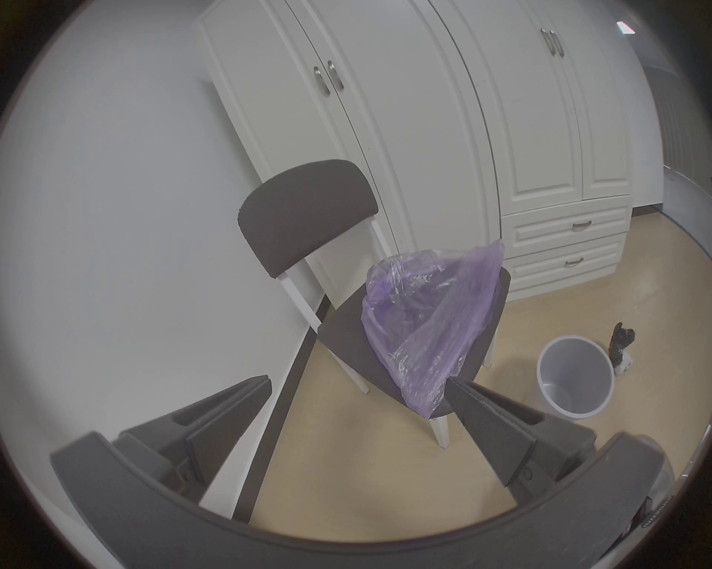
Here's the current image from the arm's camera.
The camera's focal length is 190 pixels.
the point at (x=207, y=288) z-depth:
60.3 centimeters.
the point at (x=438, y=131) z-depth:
45.3 centimeters.
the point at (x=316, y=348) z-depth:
105.8 centimeters.
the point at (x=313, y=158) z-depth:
57.0 centimeters.
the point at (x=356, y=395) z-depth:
73.6 centimeters.
